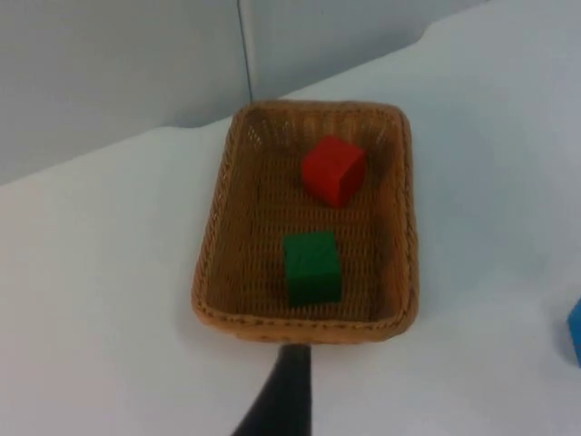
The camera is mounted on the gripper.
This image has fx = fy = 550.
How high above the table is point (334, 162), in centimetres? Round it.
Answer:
6
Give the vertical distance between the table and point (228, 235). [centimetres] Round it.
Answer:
5
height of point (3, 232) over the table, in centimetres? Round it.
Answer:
0
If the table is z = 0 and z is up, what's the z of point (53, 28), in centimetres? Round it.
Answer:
16
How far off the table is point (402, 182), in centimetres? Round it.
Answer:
7
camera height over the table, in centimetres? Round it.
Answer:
47
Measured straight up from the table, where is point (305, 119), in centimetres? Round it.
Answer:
5
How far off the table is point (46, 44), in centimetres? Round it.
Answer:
15
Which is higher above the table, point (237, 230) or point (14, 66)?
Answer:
point (14, 66)
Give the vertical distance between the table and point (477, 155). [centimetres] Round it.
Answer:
0
